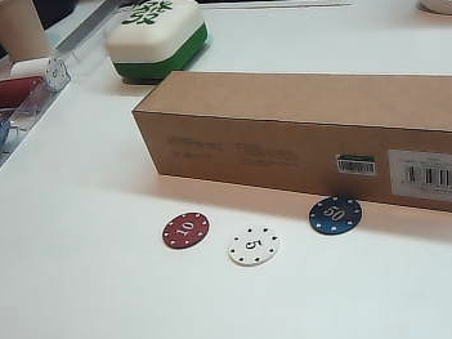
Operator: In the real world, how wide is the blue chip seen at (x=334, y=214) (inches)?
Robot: Probably around 1.5 in.
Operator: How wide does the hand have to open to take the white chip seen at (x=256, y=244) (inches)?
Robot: That'd be about 1.5 in.
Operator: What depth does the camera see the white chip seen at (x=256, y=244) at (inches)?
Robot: Estimated at 16.9 in.
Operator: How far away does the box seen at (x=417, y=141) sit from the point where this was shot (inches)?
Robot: Its depth is about 14.8 in.
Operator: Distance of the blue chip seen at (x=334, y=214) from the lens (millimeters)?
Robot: The depth is 430 mm.
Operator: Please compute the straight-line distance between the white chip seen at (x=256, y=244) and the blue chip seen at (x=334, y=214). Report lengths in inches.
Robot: ~2.4 in
